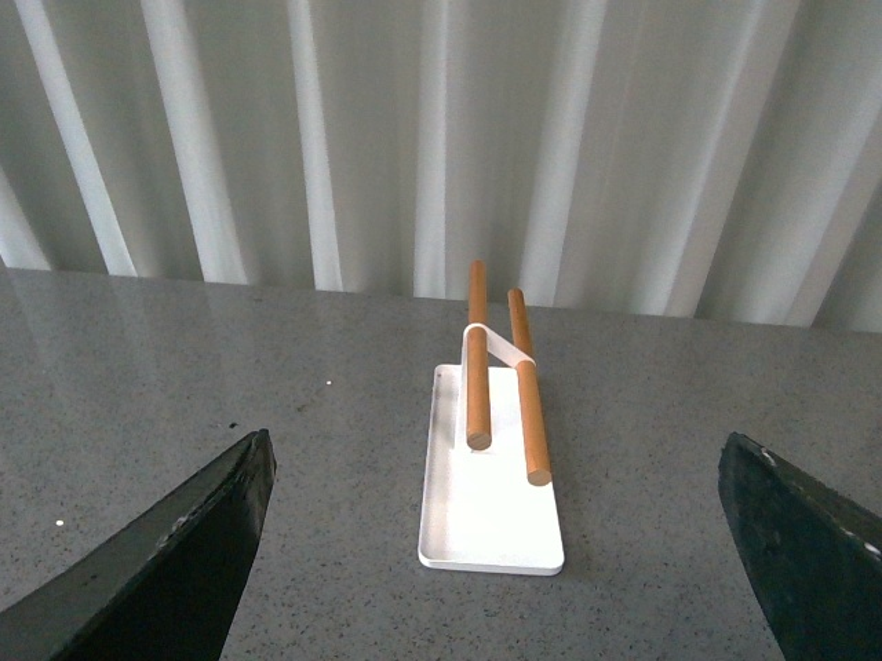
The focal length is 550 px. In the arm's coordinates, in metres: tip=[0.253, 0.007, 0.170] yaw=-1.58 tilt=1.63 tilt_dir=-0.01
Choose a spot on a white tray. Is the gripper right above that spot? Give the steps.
White tray: pixel (489, 518)
Where the gripper would land: below the image
Error right in the image ≈ 0.037 m
Error up in the image ≈ 0.236 m
Image right, in the arm's axes = (cos(yaw), sin(yaw)) = (cos(-1.58), sin(-1.58)) = (-0.009, -1.000)
Image up, in the arm's axes = (-sin(yaw), cos(yaw)) = (1.000, -0.009)
Move = error right * image right + error up * image up = 0.037 * (-0.009, -1.000) + 0.236 * (1.000, -0.009) = (0.236, -0.039) m
New position = tip + move = (0.253, 0.007) + (0.236, -0.039) = (0.489, -0.032) m
Length of the move = sqrt(0.236^2 + (-0.039)^2) = 0.239 m
Lined up (within 0.02 m)? 0.239 >= 0.02, so no
